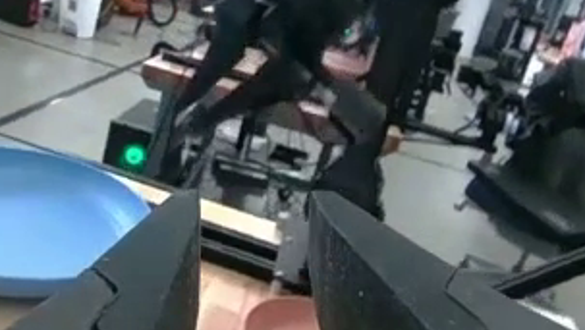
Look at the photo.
<question>What's the camera's distance to the spot at (x=43, y=33)? No need to be exact. Answer in a sentence.</question>
<answer>It's roughly 5.4 m from the lens.</answer>
<question>Which sits in front relative to the camera, the spot at (x=265, y=305) or the spot at (x=134, y=27)? Answer in a sentence.</question>
<answer>The spot at (x=265, y=305) is nearer.</answer>
<question>Work out which of the spot at (x=578, y=12) and the spot at (x=91, y=33) is closer to the camera. Tell me briefly.</question>
<answer>The spot at (x=578, y=12), it seems.</answer>
<question>Please tell me the depth of the spot at (x=116, y=66) as seen from the camera. No need to be exact. Answer in a sentence.</question>
<answer>It's 5.1 m away.</answer>
<question>For this image, is the spot at (x=437, y=276) less than 0.04 m away from the camera? Reply YES or NO.</question>
<answer>NO</answer>
<question>Work out how far the spot at (x=43, y=33) is from the spot at (x=578, y=12). No need to be exact. Answer in a sentence.</question>
<answer>It comes to 4.4 m.</answer>
